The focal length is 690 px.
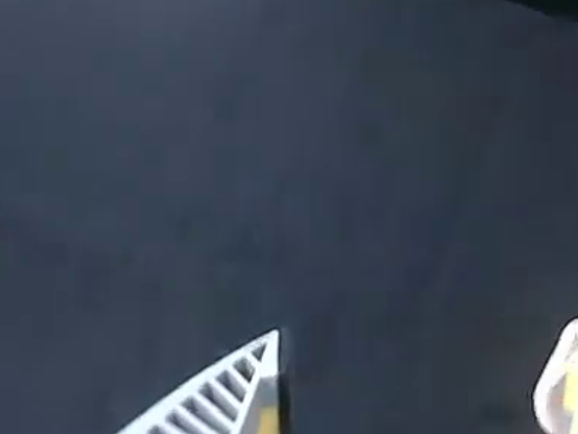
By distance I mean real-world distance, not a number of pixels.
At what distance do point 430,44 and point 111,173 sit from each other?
0.231 metres

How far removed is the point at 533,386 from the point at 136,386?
0.683 ft

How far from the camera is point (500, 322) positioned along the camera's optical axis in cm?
37.4

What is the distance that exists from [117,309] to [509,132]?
0.264 meters

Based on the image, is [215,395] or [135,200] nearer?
[215,395]

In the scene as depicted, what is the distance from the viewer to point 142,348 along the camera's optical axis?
1.227 feet

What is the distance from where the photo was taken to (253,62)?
472mm

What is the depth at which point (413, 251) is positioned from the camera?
397 mm

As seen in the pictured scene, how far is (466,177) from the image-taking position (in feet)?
1.384

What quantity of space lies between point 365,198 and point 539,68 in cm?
15.9

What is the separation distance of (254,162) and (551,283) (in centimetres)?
19.1

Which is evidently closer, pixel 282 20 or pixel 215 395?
pixel 215 395

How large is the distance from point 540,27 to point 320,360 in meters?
0.287

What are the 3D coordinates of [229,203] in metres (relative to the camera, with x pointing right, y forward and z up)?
(-0.036, 0.418, 0.008)

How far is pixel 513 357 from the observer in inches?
14.32

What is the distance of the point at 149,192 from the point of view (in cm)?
42.3

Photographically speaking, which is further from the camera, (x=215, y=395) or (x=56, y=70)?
(x=56, y=70)

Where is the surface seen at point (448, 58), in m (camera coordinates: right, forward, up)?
(0.109, 0.470, 0.109)

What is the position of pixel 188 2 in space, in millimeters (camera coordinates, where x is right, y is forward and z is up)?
(-72, 502, 154)

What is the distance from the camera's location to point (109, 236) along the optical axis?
1.342 ft

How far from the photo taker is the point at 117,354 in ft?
1.224
